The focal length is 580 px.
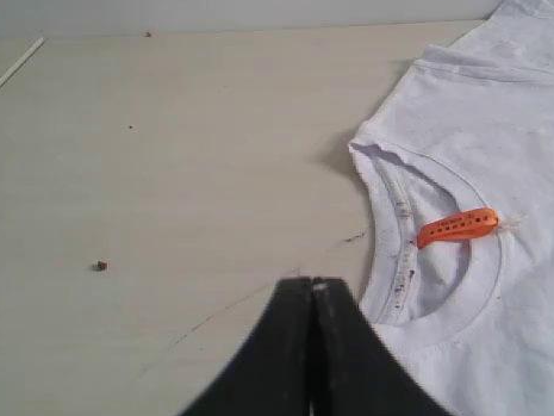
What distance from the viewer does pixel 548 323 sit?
0.31m

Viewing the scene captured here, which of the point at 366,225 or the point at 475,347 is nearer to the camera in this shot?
the point at 475,347

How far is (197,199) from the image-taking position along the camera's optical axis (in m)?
0.42

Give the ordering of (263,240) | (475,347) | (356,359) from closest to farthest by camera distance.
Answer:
(356,359) → (475,347) → (263,240)

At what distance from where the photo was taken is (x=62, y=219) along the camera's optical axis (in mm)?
422

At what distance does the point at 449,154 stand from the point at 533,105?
0.346ft

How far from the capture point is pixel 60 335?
0.34 metres

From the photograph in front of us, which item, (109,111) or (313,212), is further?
(109,111)

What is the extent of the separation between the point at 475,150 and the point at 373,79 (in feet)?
0.47

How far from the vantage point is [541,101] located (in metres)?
0.48

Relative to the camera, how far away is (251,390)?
79 millimetres

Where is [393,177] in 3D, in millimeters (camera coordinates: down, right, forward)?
(-22, 85, 420)

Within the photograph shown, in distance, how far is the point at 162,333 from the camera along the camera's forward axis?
0.34 meters

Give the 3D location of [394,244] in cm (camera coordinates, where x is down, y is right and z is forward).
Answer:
(2.3, 7.4, 36.7)

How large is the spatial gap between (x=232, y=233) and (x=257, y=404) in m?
0.32

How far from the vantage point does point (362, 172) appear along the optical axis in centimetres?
42.9

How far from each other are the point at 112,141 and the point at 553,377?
370 millimetres

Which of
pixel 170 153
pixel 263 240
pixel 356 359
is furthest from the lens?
pixel 170 153

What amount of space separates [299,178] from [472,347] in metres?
0.18

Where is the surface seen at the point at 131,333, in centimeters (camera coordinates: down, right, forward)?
(6.9, -8.0, 33.8)

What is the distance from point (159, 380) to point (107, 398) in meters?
0.03

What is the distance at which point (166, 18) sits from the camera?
0.66m

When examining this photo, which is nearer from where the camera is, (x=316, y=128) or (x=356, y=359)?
(x=356, y=359)
